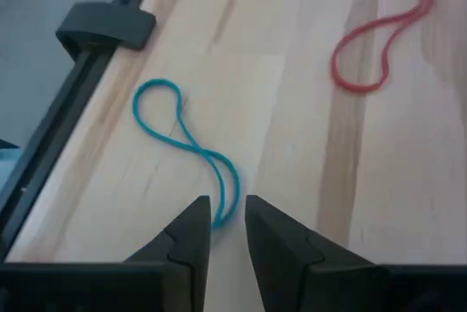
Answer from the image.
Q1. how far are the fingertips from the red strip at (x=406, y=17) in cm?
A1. 14.4

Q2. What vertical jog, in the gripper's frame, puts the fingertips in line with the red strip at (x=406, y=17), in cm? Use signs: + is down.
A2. -7.4

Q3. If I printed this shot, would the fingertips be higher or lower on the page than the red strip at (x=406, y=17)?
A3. lower

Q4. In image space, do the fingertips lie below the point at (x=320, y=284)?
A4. no

